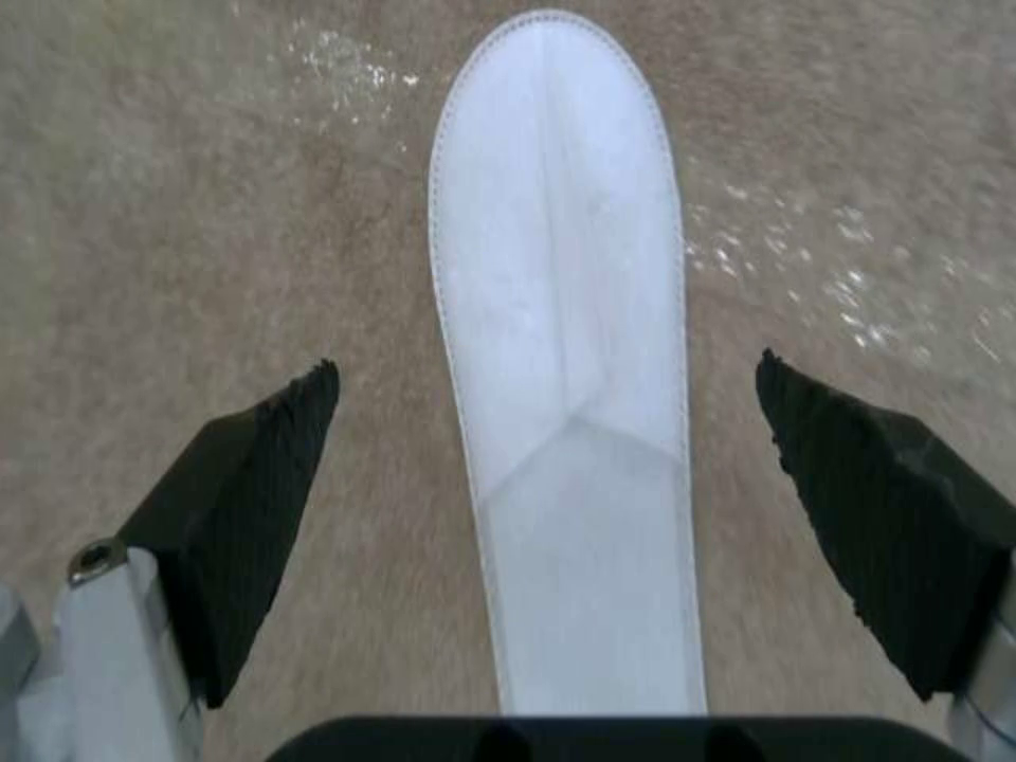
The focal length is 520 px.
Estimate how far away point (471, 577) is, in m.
0.232
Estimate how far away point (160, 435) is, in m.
0.261
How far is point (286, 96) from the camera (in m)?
0.259
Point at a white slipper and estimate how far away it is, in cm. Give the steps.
Position in the image: (559, 250)
Endpoints: (452, 370), (685, 358)
Apparent span = √((685 - 452)² + (370 - 358)²) = 233 px
Real span ≈ 10.2 cm
Distance = focal length × real span / apparent span = 520 × 10.2 / 233 = 22.8 cm
